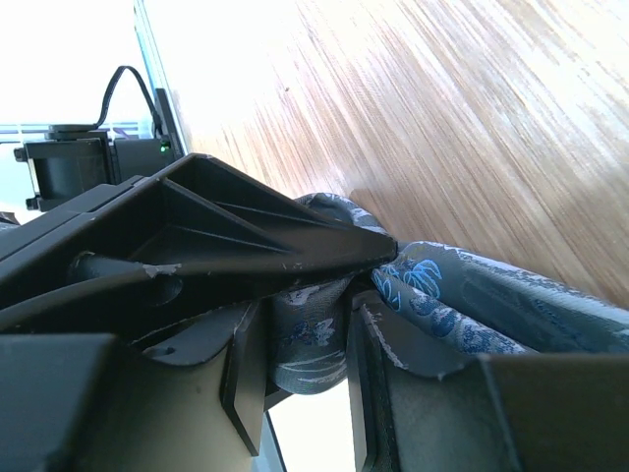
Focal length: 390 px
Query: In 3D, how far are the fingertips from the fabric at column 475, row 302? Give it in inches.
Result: The distance from the fingertips to the fabric at column 475, row 302 is 2.6 in.
